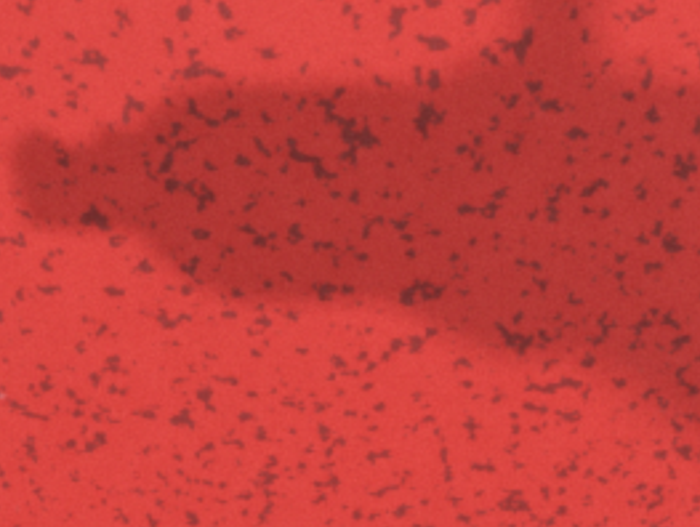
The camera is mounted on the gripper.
How far away does pixel 688,62 sit from the point where this was shot? I need it in centimeters.

17.9

Farther one, pixel 451,86 or pixel 302,475?

pixel 302,475

Depth reading at pixel 416,94? I need it in centimeters.

18.2

distance from camera to pixel 19,283? I need it in centimeters.

20.8

Give the depth of pixel 256,169 relative to the camera. I need it in centimeters.

19.1

How far does pixel 302,163 lie from the point of view of this shot? I need it in centimeters.

19.1

